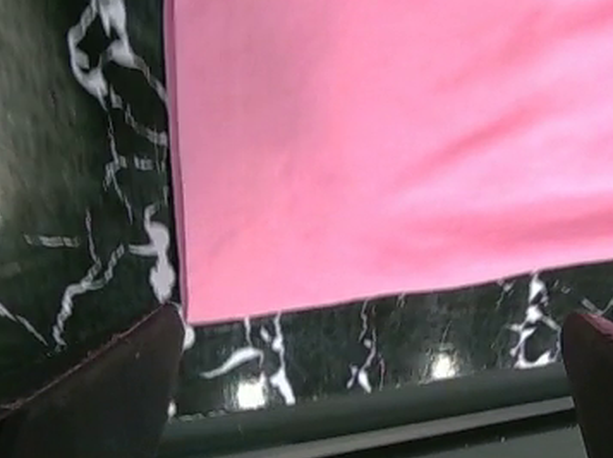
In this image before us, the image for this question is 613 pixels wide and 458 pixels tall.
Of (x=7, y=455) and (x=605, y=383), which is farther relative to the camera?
(x=605, y=383)

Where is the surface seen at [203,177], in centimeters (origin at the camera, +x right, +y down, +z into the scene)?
(-3.3, -1.7, 22.2)

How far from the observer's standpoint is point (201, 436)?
27.8cm

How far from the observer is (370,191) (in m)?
0.246

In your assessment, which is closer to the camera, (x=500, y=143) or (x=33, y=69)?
(x=33, y=69)

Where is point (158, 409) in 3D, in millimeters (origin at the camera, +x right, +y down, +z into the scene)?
(-29, 36, 138)

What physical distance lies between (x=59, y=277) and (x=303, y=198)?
0.085m

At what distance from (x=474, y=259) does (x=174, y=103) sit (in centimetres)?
13.5

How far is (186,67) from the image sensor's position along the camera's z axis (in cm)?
20.6

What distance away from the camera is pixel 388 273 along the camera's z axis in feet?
0.866

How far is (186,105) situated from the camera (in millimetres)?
210

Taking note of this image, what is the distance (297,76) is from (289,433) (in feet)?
0.507

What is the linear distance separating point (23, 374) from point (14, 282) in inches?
5.30

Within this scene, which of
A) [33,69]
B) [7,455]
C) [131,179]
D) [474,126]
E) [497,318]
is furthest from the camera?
[497,318]

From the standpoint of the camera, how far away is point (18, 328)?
23.4 centimetres

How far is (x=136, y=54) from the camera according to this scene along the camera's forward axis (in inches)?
8.12

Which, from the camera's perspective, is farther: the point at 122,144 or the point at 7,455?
the point at 122,144

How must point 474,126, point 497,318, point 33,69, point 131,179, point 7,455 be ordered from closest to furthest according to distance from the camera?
point 7,455 < point 33,69 < point 131,179 < point 474,126 < point 497,318

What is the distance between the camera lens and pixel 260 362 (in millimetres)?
267

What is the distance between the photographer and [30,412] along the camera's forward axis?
90 millimetres

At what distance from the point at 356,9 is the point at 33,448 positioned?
0.168m

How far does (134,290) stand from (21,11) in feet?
0.313

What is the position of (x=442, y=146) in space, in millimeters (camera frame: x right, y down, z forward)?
(50, -30, 245)
